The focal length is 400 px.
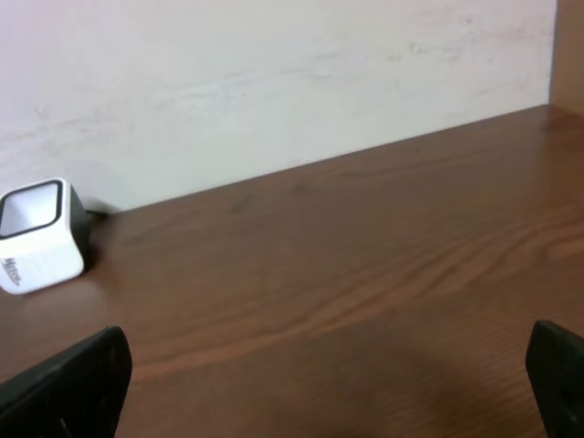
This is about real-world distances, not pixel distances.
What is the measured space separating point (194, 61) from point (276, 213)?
231 millimetres

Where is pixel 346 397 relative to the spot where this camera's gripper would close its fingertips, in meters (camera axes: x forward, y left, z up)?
(0.178, -0.031, -0.090)

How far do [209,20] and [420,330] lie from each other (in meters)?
0.452

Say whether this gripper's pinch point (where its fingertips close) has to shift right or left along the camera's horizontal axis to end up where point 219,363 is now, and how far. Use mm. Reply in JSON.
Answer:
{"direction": "left", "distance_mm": 65}

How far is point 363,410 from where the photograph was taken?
26.1 cm

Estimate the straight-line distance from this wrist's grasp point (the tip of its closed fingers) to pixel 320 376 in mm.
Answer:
214

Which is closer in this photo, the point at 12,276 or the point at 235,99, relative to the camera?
the point at 12,276

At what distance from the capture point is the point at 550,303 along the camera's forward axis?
0.300 meters

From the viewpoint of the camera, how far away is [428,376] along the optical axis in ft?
0.888

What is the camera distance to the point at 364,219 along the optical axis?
464 mm

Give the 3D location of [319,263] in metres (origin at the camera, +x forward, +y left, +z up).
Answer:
(0.410, -0.029, -0.046)

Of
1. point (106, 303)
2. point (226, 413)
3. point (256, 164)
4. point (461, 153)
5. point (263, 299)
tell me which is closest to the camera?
point (226, 413)

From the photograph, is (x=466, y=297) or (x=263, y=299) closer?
(x=466, y=297)

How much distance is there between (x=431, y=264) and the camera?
14.60 inches

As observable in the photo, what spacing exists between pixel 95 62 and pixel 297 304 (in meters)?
0.403

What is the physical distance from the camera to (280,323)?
349mm

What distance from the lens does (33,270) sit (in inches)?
17.94

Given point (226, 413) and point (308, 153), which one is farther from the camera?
point (308, 153)

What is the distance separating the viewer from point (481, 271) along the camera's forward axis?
0.348 metres

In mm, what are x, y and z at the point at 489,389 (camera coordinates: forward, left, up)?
(252, -131, -114)

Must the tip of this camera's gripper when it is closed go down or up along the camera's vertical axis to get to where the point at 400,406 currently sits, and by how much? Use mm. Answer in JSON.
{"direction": "down", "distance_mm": 91}

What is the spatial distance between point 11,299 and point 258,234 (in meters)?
0.288

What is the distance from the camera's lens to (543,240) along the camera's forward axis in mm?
365

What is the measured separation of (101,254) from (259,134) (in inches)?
10.65

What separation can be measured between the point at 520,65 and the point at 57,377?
74.4 centimetres

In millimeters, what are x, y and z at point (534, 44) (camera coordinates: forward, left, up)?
(608, -395, 284)

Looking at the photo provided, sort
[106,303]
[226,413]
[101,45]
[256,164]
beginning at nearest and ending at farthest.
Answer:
[226,413], [106,303], [101,45], [256,164]
